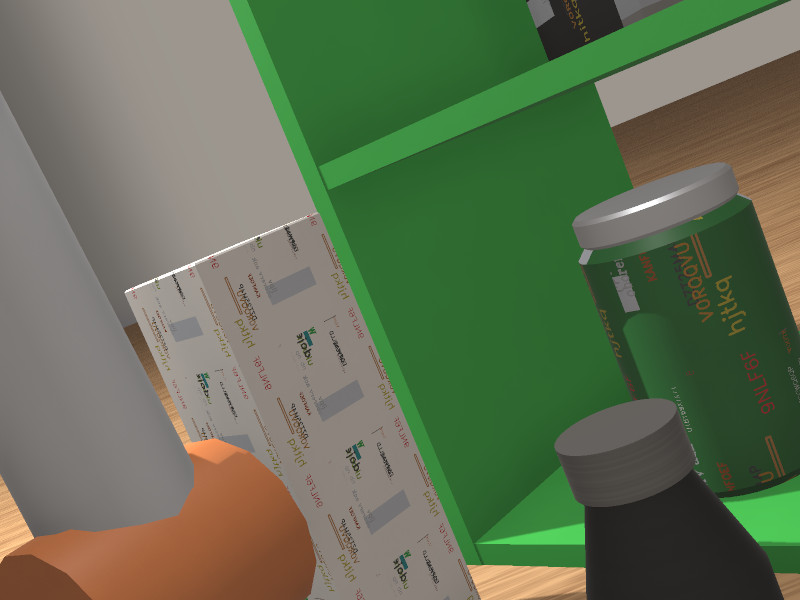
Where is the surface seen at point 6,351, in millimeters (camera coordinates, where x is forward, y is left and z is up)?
(334, 136, -18)

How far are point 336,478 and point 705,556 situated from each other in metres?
0.218

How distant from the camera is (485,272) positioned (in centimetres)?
56.5

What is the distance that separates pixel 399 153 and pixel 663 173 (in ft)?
5.347

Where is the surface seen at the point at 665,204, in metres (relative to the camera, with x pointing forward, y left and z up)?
(0.427, -0.117, 0.042)

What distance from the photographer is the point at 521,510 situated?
0.538 metres

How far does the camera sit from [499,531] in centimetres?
52.2

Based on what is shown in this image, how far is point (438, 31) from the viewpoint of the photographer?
0.576 metres

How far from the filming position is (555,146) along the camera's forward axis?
2.081ft

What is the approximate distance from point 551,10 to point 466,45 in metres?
0.055

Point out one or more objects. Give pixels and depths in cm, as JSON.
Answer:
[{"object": "jar", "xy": [700, 321], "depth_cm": 43.1}]

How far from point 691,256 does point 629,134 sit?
343.2cm

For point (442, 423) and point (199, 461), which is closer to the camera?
point (199, 461)

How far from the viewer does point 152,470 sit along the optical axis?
34.9cm

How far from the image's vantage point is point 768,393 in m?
0.436

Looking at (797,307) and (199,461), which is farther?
(797,307)

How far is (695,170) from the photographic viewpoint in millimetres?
472

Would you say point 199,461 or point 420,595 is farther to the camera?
point 420,595
